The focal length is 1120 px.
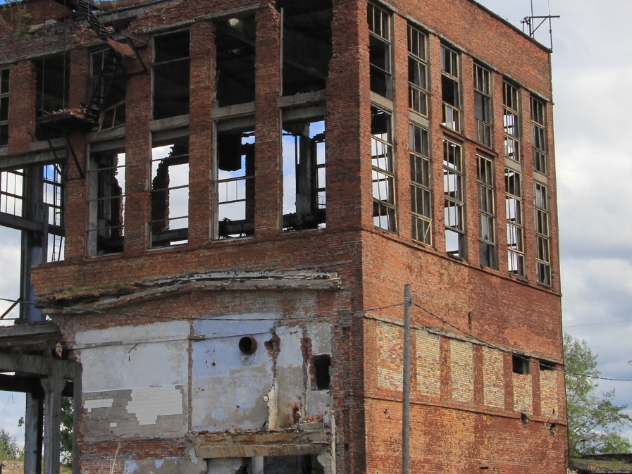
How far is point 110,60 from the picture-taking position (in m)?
23.9

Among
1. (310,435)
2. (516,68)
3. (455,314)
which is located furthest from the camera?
(516,68)

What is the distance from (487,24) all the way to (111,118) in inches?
363

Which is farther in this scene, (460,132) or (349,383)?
(460,132)

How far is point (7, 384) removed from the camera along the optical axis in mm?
27330

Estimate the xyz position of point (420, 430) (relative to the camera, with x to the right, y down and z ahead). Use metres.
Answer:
(1.97, 3.66, 21.28)

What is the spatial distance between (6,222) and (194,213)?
6.24m

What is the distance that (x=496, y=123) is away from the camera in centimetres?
2631

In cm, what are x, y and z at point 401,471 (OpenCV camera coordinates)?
(153, 425, 2037)

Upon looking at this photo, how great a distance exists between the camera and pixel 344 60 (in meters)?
21.3

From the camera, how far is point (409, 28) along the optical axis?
77.0 ft

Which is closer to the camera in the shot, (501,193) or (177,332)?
(177,332)

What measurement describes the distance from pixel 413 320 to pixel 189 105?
7.02 meters

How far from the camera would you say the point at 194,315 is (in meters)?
20.9

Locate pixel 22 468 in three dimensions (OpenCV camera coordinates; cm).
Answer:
(-846, 665, 3176)

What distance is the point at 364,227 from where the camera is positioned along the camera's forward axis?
66.7ft

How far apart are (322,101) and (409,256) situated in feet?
11.4

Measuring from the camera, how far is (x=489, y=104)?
26357mm

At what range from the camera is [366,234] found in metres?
20.3

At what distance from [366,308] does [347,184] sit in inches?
93.9

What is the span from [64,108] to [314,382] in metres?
8.60

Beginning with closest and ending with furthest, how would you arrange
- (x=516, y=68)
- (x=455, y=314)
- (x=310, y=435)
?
(x=310, y=435) < (x=455, y=314) < (x=516, y=68)
